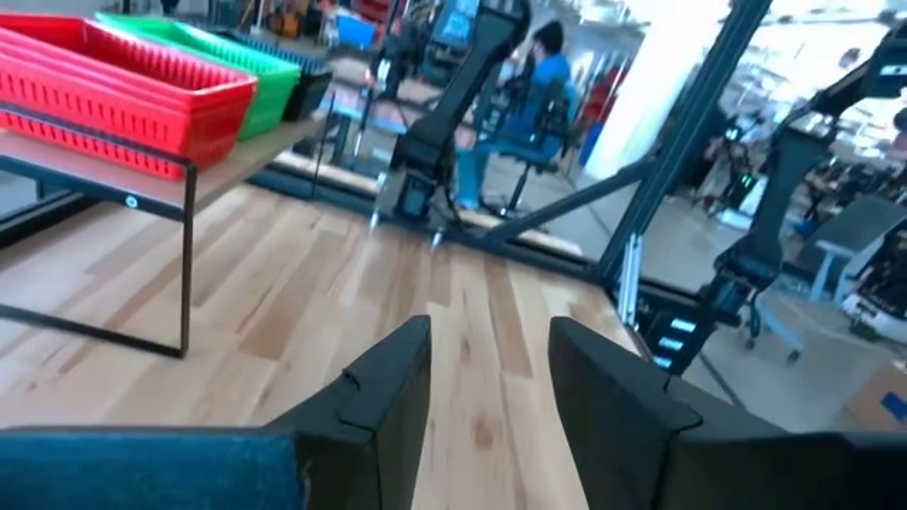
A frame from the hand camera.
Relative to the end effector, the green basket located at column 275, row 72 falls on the left.
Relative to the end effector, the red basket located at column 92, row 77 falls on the left.
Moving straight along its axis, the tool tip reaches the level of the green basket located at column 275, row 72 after 15 inches.
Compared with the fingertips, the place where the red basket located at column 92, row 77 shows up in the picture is higher.
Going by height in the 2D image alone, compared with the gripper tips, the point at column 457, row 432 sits lower.
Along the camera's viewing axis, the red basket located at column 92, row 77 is 11 inches out.
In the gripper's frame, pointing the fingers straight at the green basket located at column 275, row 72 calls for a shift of 7 inches to the left and 3 inches up.
